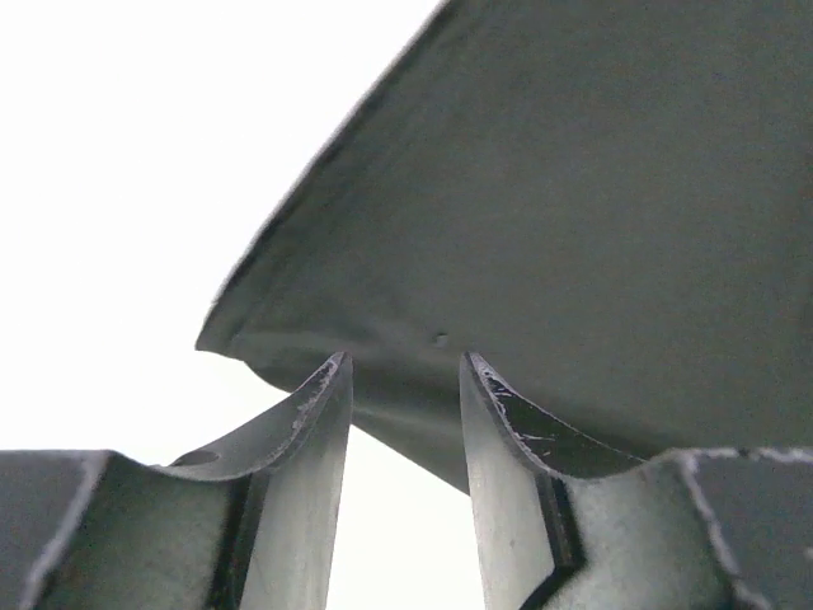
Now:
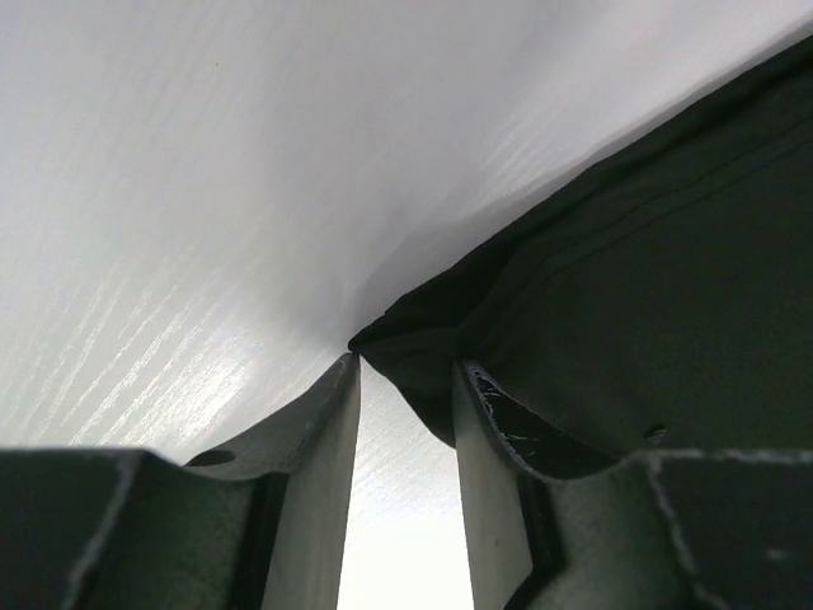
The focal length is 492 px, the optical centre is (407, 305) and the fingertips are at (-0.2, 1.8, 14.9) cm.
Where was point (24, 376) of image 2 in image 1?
out of view
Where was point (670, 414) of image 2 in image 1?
[450, 317]
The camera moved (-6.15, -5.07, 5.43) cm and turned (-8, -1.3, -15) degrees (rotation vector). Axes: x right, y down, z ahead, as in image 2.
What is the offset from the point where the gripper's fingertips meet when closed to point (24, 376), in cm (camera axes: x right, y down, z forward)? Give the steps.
Same point in image 1: out of view, so can't triangulate
Depth by eye ≈ 17.2 cm
Right of the camera ≈ -13.6 cm
Down from the camera ≈ 2.5 cm
From the fingertips = (right, down, depth) - fingertips = (-13.6, 2.5, 17.2) - (-0.2, 1.8, 14.9) = (-13.4, 0.7, 2.3) cm
Between the fingers? no
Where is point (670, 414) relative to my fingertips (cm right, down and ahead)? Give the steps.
Same point in image 1: (450, 317)
Lens distortion: small
Without the rotation = (450, 317) rotated by (8, 1.3, 15) degrees = (466, 261)
Disparity in x = 466 - 670 = -204 px
Pixels from centre = 466 - 407 = 59 px
Depth = (focal length × move right - pixels from centre × move ahead) / disparity = (492 × (-6.15) - 59 × 5.43) / (-204) = (-3025.8 - 320.37) / (-204) = -3346.17 / (-204) = 16.4 cm
Right of the camera = (x - centre x) × depth / focal length = (670 - 407) × 16.4 / 492 = 8.8 cm
Down from the camera = (y - centre y) × depth / focal length = (414 - 305) × 16.4 / 492 = 3.6 cm
From the fingertips = (right, down, depth) - fingertips = (8.8, 3.6, 16.4) - (-0.2, 1.8, 14.9) = (9.0, 1.8, 1.5) cm
Between the fingers? no
